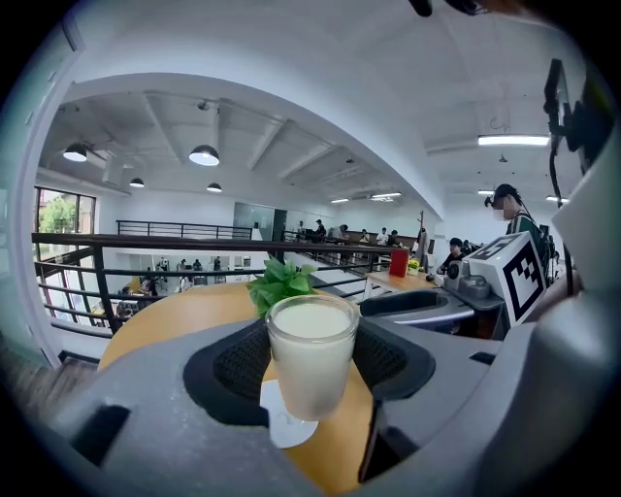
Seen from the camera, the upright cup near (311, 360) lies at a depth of 6.6 cm.
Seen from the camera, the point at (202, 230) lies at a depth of 515.3 cm.
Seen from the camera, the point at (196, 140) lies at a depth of 308.7 cm.
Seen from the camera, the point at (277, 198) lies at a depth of 657.6 cm.
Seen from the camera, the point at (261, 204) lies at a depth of 627.8 cm.
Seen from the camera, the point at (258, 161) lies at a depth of 495.0 cm.
